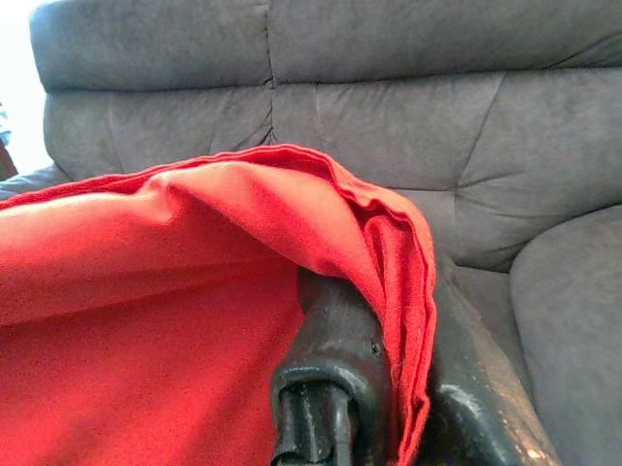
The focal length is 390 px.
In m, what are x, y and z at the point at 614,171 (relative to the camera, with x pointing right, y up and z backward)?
(0.449, 0.088, -0.578)

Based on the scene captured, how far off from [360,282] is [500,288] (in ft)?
2.085

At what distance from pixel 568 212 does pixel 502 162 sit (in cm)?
12.5

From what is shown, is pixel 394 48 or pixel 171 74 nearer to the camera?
pixel 394 48

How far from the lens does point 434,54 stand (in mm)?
630

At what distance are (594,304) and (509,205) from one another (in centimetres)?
22.2

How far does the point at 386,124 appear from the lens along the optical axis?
2.250ft

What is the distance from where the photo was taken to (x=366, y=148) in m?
0.704

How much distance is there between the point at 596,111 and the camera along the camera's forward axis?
1.873ft

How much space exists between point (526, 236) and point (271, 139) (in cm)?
50.0

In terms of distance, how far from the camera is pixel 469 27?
1.941 feet

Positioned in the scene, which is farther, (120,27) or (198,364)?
(120,27)

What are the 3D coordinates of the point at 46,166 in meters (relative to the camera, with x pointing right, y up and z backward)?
(-0.700, 0.170, -1.031)

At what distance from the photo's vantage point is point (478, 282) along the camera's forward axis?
635mm

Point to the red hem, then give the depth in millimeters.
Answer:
(403, 282), 62 millimeters

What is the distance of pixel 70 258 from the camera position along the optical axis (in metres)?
0.080

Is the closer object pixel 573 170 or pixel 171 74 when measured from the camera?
pixel 573 170

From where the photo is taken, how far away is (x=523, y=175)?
0.617 m
